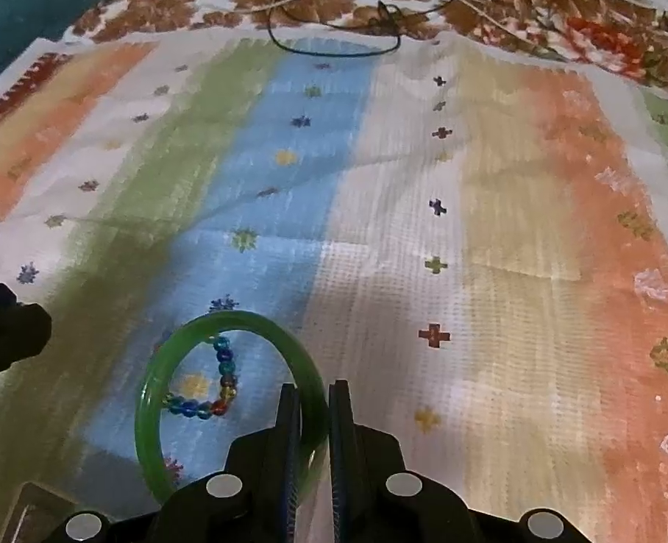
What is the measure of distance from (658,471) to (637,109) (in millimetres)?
487

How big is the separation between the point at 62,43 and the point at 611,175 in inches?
35.38

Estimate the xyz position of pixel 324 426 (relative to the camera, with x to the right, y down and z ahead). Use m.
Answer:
(-0.002, 0.042, 0.120)

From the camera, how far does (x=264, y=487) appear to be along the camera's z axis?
3.06 inches

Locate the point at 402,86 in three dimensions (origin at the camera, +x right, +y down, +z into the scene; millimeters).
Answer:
(79, -211, 484)

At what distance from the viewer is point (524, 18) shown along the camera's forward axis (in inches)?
24.13

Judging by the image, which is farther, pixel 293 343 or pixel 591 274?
pixel 591 274

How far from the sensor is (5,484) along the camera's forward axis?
0.671 ft

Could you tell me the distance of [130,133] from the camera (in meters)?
0.445

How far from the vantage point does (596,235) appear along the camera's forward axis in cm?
33.7

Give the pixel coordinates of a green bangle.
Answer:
(176,355)

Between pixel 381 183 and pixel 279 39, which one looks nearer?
pixel 381 183

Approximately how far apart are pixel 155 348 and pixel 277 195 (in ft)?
0.520

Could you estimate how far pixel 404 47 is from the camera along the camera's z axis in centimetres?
56.2

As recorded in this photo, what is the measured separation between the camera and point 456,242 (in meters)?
0.330

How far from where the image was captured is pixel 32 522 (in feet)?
0.507

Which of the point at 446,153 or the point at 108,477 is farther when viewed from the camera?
the point at 446,153

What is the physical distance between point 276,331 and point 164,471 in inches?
2.31
